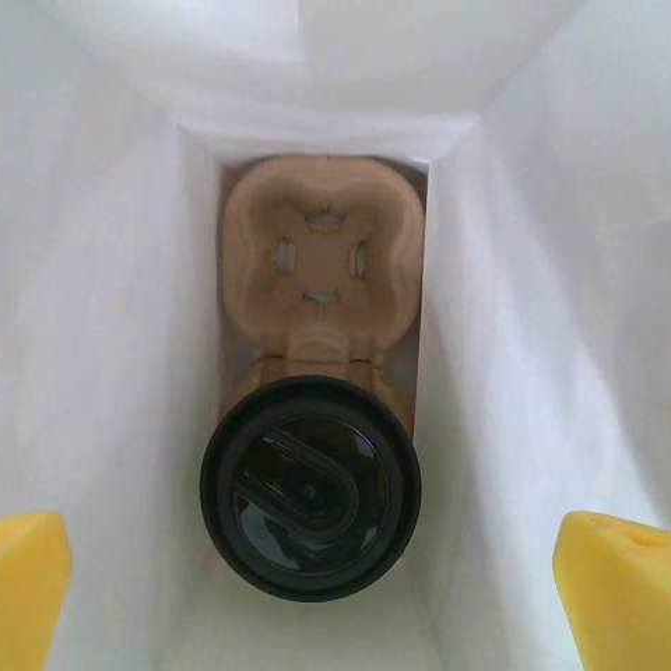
Query: Moving the takeout coffee at (311, 487) and the brown cardboard cup carrier at (322, 252) only sideways so that one eclipses the other as seen from the camera, which gets eclipsed, the takeout coffee at (311, 487) or the brown cardboard cup carrier at (322, 252)?
Result: The brown cardboard cup carrier
Query: Tearing strips off a print of this image starting at its top, which of the takeout coffee at (311, 487) or the brown cardboard cup carrier at (322, 252) is torn away first?
Result: The brown cardboard cup carrier
